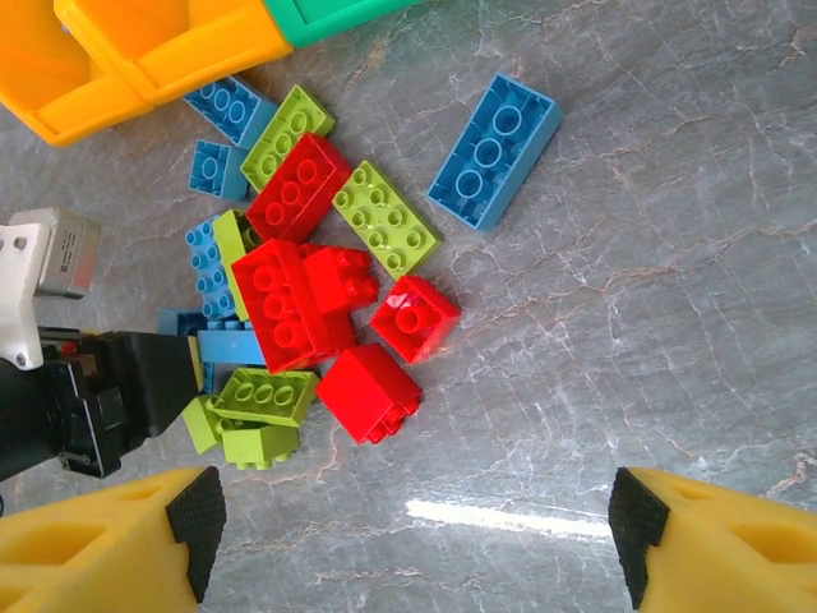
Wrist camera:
planar fingertip move to the lone blue brick at (497, 152) (cm; use signs: + is right and down): [3.9, -3.3]
remaining stroke from the gripper tips to the red brick at (368, 392) (cm): 13.5
end effector lateral offset to the red brick at (368, 392) (cm; count right as positive): -2.3
remaining stroke from the gripper tips to the lone blue brick at (497, 152) (cm): 17.3
